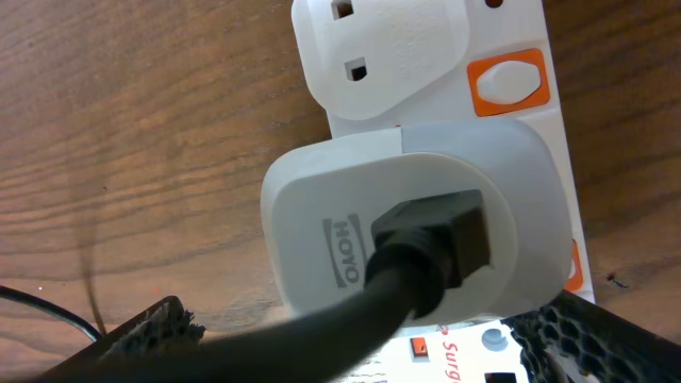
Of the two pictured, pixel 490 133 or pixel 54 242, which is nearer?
pixel 490 133

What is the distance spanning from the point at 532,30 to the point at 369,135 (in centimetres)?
5.7

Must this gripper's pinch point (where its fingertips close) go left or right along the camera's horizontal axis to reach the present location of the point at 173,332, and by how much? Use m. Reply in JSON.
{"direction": "left", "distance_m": 0.043}

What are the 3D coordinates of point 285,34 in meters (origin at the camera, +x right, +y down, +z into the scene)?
(-0.020, -0.060, 0.133)

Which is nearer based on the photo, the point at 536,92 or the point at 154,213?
the point at 536,92

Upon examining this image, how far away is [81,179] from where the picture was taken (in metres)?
0.176

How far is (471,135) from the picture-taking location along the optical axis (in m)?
0.070

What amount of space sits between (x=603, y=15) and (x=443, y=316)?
10.4 cm

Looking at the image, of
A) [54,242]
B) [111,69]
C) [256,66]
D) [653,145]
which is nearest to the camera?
[653,145]

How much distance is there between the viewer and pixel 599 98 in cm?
10.6

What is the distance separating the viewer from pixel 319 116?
13.3cm

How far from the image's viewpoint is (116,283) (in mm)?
177

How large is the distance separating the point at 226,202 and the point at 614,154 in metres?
0.143

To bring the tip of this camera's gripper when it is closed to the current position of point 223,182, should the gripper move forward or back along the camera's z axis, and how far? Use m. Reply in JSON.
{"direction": "forward", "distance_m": 0.055}

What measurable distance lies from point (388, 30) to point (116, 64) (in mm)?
135

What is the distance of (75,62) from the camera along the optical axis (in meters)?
0.167

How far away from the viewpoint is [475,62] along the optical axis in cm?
9.2

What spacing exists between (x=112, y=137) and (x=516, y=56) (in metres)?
0.174

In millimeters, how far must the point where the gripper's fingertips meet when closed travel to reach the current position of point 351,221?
35

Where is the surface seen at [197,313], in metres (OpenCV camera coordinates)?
(-0.067, 0.059, 0.163)

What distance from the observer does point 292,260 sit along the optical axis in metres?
0.080

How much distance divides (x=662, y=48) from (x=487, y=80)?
2.21 inches

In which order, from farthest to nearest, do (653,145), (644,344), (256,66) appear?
(256,66)
(653,145)
(644,344)

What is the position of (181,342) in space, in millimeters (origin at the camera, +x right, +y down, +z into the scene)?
(-43, 42, 95)

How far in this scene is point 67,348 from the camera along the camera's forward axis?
0.639 ft

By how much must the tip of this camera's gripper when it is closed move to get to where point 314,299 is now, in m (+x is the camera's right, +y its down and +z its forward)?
(-0.005, -0.010, -0.015)

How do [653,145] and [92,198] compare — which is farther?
[92,198]
